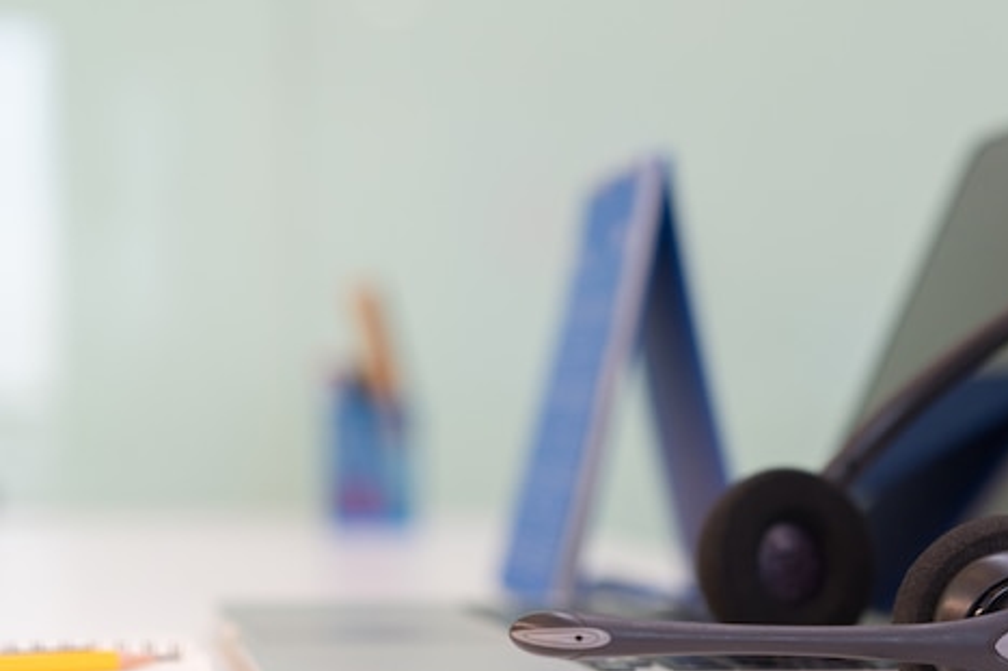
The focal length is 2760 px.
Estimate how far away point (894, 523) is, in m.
0.917
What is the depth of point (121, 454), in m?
2.349
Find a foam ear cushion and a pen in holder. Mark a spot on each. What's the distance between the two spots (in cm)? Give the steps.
Foam ear cushion: pixel (950, 564), depth ≈ 64.6 cm
Pen in holder: pixel (370, 434), depth ≈ 176.1 cm
Difference across the image ≈ 25.9 cm
Depth difference = 176.1 − 64.6 = 111.5 cm
Straight-line distance = √(difference across the image² + depth difference²) = √(25.9² + 111.5²) = 114.5 cm
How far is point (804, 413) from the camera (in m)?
1.676
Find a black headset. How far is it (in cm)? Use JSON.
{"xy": [972, 579], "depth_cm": 62.9}
